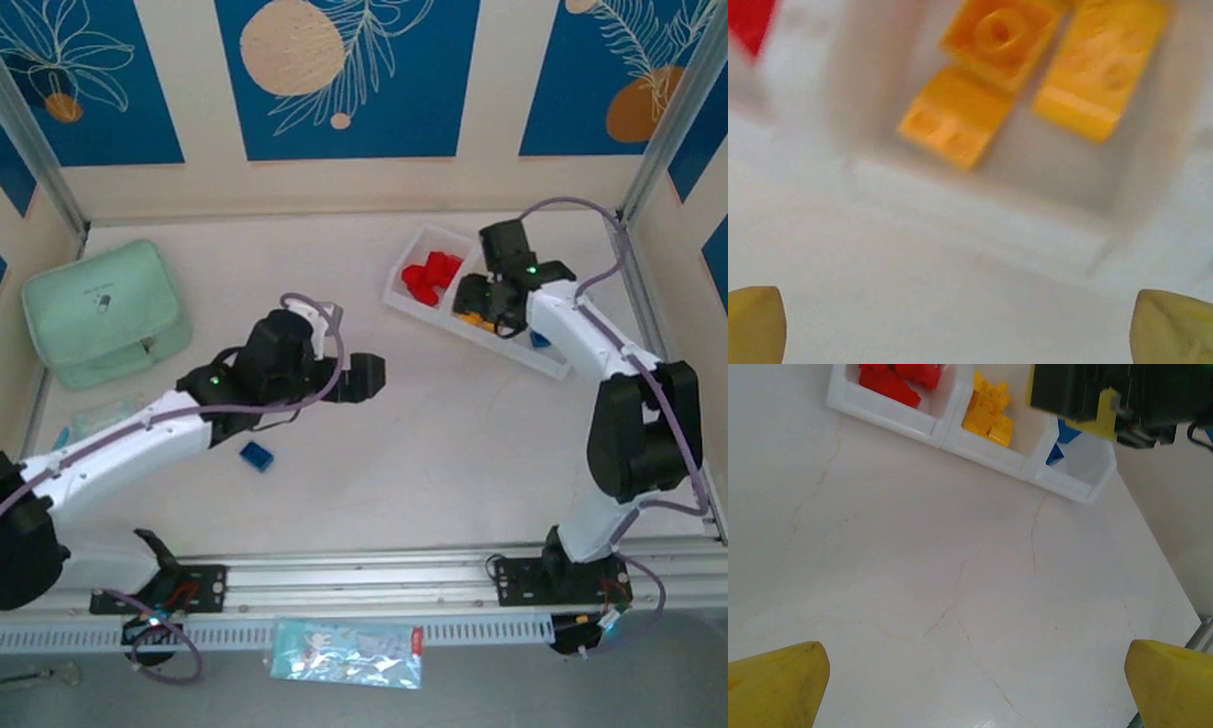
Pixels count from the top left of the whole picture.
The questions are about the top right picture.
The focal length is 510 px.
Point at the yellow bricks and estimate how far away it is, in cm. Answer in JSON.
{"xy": [1058, 14], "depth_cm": 17.0}
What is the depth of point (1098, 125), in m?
0.191
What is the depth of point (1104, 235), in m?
0.164
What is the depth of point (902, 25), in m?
0.196
